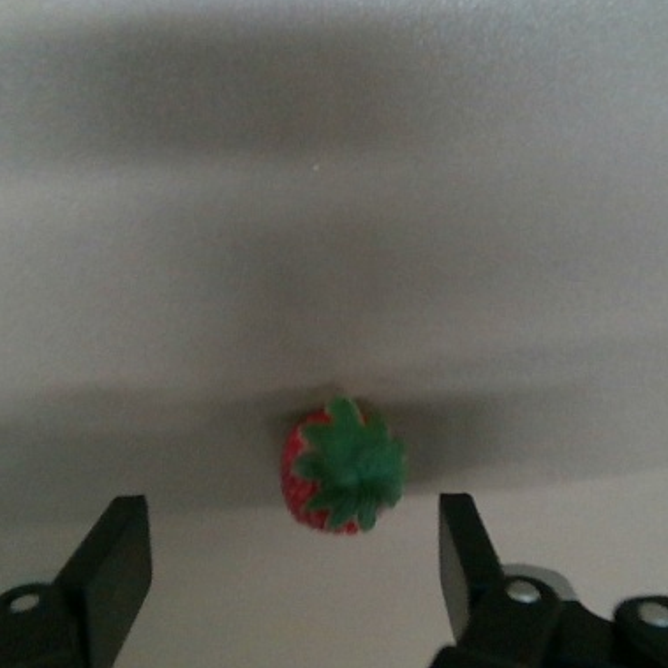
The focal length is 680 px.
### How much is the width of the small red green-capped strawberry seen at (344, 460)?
0.032 metres

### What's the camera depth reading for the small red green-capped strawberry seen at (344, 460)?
0.169 metres

